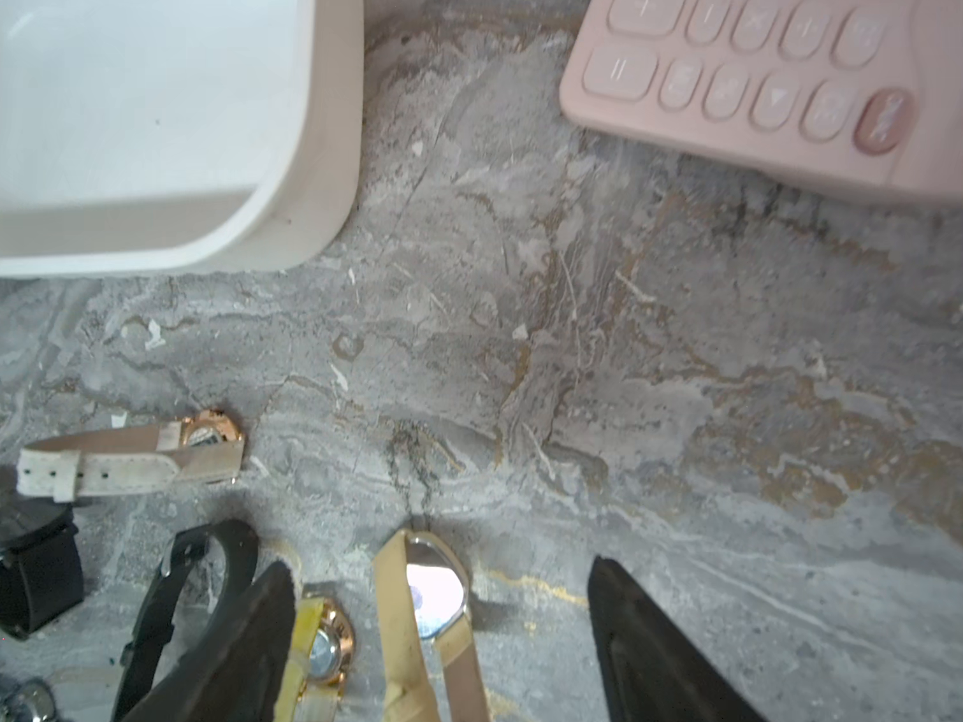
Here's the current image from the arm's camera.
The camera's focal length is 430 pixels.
**Question:** Which direction in the image should the pink calculator at column 881, row 83 move to be in line with the gripper? Select right or left.
A. left
B. right
**Answer:** A. left

**Question:** I need the gripper to get closer to the pink calculator at column 881, row 83. In the image, should it go down or up?
A. up
B. down
**Answer:** A. up

